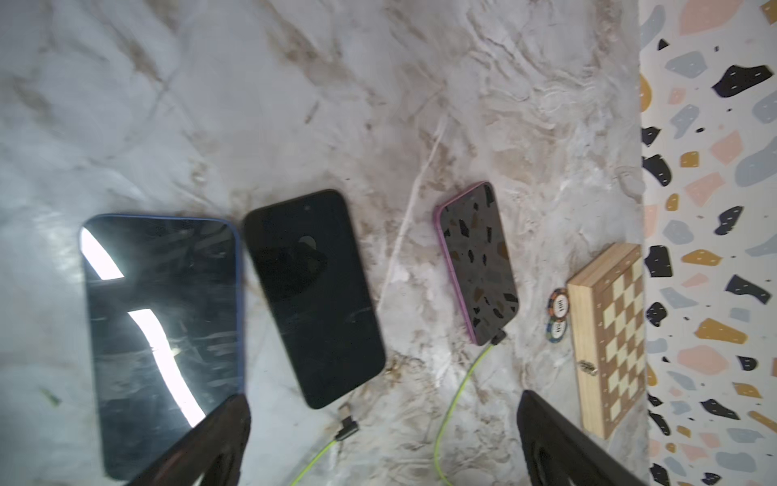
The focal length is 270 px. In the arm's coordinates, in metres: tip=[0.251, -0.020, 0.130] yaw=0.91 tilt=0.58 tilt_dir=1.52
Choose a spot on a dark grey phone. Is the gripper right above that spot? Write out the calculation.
Dark grey phone: pixel (160, 265)
Going straight down, the gripper lands at: (308, 307)
Gap right in the image ≈ -0.079 m
Gap up in the image ≈ 0.037 m
Image right, in the arm's axes = (cos(yaw), sin(yaw)) = (cos(0.91), sin(0.91)) = (0.614, 0.790)
Image up, in the arm's axes = (-sin(yaw), cos(yaw)) = (-0.790, 0.614)
Move = gap right * image right + gap up * image up = -0.079 * (0.614, 0.790) + 0.037 * (-0.790, 0.614) = (-0.078, -0.040) m
Target = tip + move = (0.251, -0.020) + (-0.078, -0.040) = (0.173, -0.060) m
Distance to move = sqrt((-0.078)^2 + (-0.040)^2) = 0.088 m
Lined up (within 0.02 m)? 0.088 >= 0.02, so no
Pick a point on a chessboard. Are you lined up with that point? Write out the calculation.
Chessboard: pixel (605, 289)
Going straight down, the gripper lands at: (308, 307)
Gap right in the image ≈ 0.351 m
Gap up in the image ≈ -0.028 m, after correcting for the viewing angle (in raw pixels, the point is above the landing spot)
Image right, in the arm's axes = (cos(yaw), sin(yaw)) = (cos(0.91), sin(0.91)) = (0.614, 0.790)
Image up, in the arm's axes = (-sin(yaw), cos(yaw)) = (-0.790, 0.614)
Move = gap right * image right + gap up * image up = 0.351 * (0.614, 0.790) + (-0.028) * (-0.790, 0.614) = (0.238, 0.260) m
Target = tip + move = (0.251, -0.020) + (0.238, 0.260) = (0.489, 0.240) m
Distance to move = sqrt(0.238^2 + 0.260^2) = 0.352 m
Lined up (within 0.02 m)? 0.352 >= 0.02, so no
